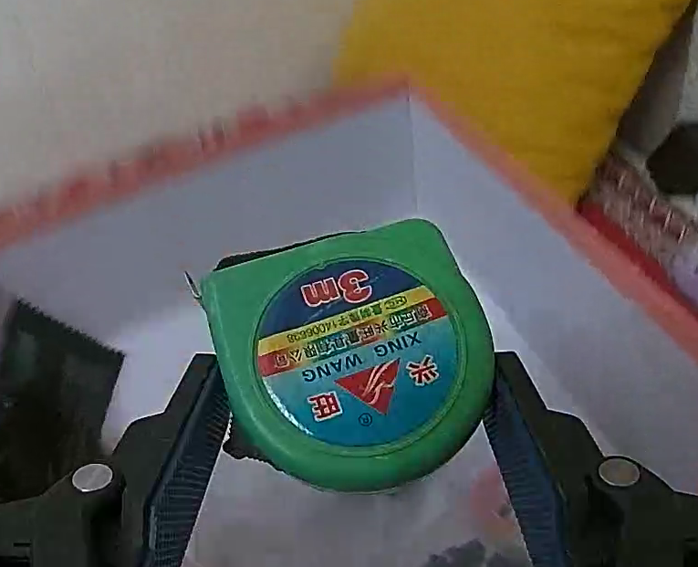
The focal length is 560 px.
Q: Give an estimate of the distance between the salmon-rimmed white cardboard box at 641,298 and the spot at 508,16.
A: 305mm
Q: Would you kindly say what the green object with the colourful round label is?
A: It is a tape measure.
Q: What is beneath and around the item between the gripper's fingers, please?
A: A white box with a reddish rim
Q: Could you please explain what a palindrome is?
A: A palindrome is a word or phrase that reads the same forwards and backwards, such as "level".
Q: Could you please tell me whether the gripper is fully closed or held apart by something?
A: Partly open, around an object
